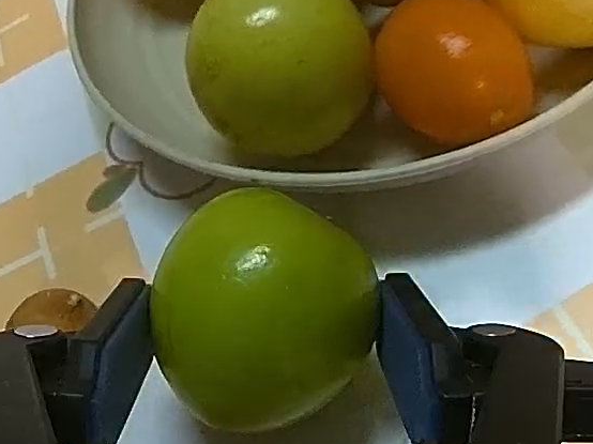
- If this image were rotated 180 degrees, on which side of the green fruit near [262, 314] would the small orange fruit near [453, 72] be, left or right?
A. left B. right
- A
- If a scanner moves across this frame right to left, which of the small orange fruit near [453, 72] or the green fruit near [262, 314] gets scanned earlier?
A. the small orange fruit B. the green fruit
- A
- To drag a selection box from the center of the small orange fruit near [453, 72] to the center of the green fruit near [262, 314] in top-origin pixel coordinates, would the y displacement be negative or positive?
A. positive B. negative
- A
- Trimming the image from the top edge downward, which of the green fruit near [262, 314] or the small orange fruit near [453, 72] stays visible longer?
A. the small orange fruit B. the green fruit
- B
